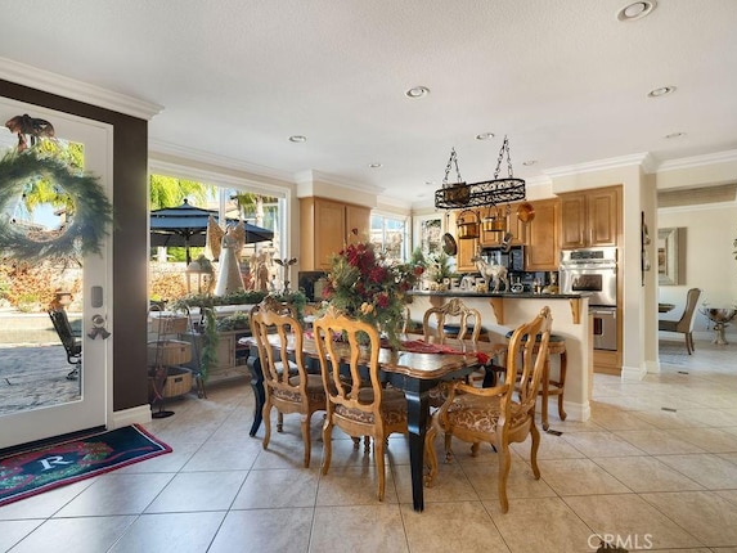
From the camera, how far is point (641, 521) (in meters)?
2.00

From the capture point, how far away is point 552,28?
2.31 metres

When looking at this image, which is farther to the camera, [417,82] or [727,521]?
[417,82]

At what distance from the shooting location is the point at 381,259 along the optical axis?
2735 mm

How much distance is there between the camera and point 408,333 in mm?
3888

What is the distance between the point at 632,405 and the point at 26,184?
5.41 meters

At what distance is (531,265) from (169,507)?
530 cm

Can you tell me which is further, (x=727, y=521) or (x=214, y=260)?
(x=214, y=260)

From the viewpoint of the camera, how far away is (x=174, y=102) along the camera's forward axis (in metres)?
3.40

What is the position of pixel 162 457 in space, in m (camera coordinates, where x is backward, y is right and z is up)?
(-2.81, -1.42, -1.25)

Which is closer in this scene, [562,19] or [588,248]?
[562,19]

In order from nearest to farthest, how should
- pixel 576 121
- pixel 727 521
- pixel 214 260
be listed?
1. pixel 727 521
2. pixel 576 121
3. pixel 214 260

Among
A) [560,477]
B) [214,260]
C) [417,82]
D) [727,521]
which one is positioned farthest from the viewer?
[214,260]

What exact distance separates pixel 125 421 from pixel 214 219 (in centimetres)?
238

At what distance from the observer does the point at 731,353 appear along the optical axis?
6414mm

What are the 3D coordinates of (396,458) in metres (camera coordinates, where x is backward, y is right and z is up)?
(-2.76, 0.20, -1.26)

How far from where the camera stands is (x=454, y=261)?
282 inches

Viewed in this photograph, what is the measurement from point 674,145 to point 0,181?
6124 millimetres

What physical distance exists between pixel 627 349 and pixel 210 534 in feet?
16.1

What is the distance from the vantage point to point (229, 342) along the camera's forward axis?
4.66 m

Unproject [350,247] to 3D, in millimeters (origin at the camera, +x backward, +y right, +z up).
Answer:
(-2665, -117, 192)

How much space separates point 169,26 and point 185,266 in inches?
120

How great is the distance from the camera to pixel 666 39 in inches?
93.9
